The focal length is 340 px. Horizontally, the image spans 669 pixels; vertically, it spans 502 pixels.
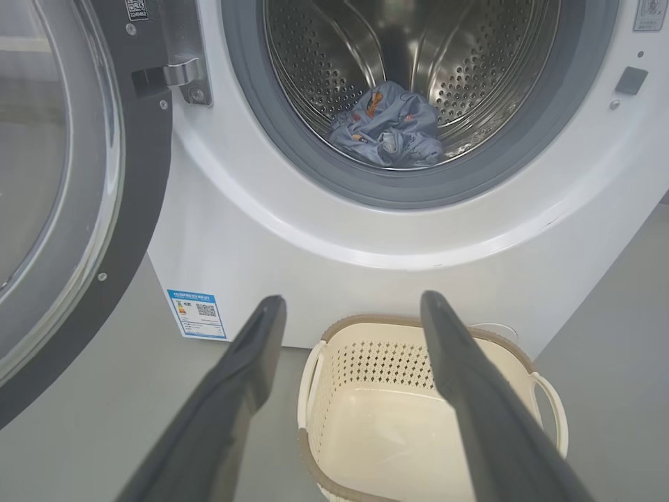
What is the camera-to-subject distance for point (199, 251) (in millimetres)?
421

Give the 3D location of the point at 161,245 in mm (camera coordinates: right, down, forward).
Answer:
(-208, -7, 423)

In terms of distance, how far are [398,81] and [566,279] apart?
422mm

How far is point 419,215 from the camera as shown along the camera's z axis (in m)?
0.377

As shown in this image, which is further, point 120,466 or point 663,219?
point 663,219

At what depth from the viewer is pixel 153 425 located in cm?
46.4

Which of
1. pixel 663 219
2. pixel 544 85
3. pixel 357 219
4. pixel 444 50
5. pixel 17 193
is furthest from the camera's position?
pixel 663 219

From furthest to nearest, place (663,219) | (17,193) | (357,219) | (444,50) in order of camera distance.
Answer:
(663,219), (444,50), (357,219), (17,193)

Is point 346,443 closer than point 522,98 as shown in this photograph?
No

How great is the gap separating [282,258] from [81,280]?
19.9 centimetres

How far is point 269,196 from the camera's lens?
1.240 feet

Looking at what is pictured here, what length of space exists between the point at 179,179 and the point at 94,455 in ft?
1.200

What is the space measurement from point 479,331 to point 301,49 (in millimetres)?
495

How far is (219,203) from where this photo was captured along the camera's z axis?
0.371 m

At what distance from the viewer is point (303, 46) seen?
522 mm

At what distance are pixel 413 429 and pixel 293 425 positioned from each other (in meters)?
0.170

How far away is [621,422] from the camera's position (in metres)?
0.457

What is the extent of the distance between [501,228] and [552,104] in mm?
138

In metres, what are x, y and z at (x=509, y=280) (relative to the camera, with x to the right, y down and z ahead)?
(0.220, 0.038, 0.406)

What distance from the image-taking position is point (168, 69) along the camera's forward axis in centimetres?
26.7

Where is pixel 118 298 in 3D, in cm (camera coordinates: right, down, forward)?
(-18.8, 4.2, 30.8)

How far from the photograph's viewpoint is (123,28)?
222mm
